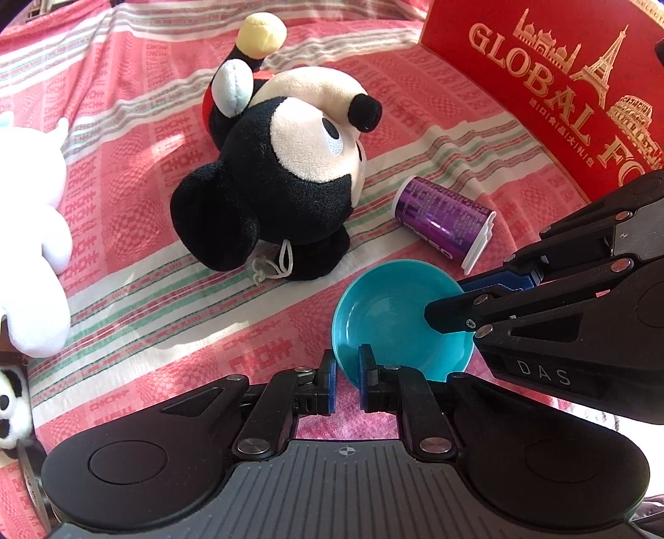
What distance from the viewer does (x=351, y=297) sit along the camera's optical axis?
153 mm

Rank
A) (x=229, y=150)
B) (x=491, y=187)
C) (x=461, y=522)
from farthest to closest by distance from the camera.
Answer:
(x=491, y=187), (x=229, y=150), (x=461, y=522)

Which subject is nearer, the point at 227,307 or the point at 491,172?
the point at 227,307

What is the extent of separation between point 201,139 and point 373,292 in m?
0.211

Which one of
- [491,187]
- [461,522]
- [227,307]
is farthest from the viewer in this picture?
[491,187]

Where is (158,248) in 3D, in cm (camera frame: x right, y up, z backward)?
(-13.3, 2.2, -19.2)

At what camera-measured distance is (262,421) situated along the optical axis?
0.225ft

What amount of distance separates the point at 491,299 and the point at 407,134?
0.202m

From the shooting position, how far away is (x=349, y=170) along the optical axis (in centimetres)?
14.8

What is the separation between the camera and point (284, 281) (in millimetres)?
193

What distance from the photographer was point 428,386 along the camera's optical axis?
8.9 cm

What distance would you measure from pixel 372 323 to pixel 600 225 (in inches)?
4.76

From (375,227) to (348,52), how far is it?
28.1 centimetres

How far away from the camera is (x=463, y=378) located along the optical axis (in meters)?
0.094

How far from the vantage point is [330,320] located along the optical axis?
18.6 centimetres

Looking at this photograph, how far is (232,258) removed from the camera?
150 millimetres

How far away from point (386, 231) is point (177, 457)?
19.0cm

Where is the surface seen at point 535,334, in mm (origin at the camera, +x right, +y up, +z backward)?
(56, -16, -77)

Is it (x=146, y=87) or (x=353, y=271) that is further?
(x=146, y=87)

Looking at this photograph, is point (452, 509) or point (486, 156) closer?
point (452, 509)

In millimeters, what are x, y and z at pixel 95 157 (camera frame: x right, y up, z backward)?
(-252, 124, -219)

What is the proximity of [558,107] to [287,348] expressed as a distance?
34.9 centimetres

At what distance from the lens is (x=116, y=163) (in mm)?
220
